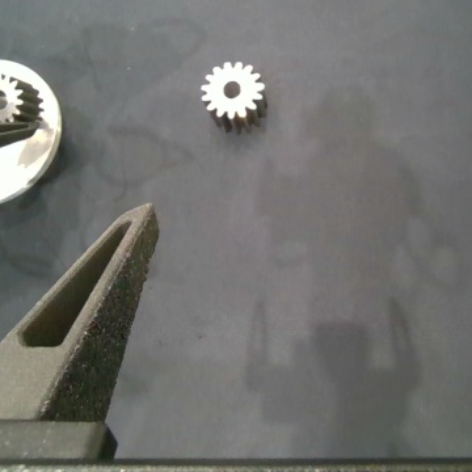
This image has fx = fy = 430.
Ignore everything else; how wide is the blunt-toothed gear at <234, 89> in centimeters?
5.0

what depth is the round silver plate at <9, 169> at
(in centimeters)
37.3

